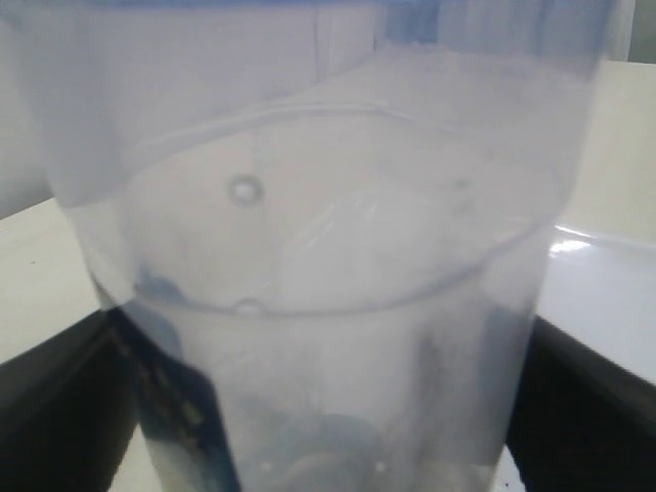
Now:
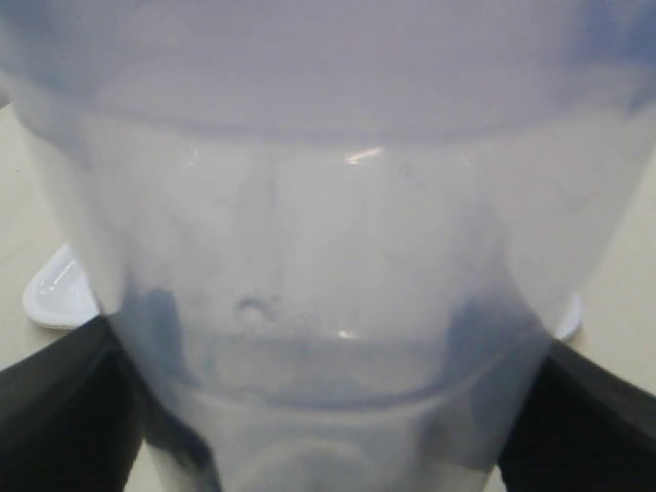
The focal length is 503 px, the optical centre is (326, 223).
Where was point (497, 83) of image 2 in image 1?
out of view
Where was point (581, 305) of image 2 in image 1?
out of view
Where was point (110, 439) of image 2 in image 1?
on the gripper
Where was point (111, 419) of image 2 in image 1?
on the gripper
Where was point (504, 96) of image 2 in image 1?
out of view
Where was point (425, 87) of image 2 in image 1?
out of view
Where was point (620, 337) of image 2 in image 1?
out of view
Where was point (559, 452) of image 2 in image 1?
on the gripper
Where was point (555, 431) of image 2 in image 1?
on the gripper
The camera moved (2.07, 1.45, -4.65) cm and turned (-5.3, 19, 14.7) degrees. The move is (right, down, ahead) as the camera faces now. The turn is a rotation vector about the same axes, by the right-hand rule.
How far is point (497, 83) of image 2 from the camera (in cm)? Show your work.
Match in image 1: out of view, so can't triangulate
Depth ~ 28.3 cm
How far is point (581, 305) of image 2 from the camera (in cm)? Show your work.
Match in image 1: out of view, so can't triangulate
Depth ~ 21.9 cm
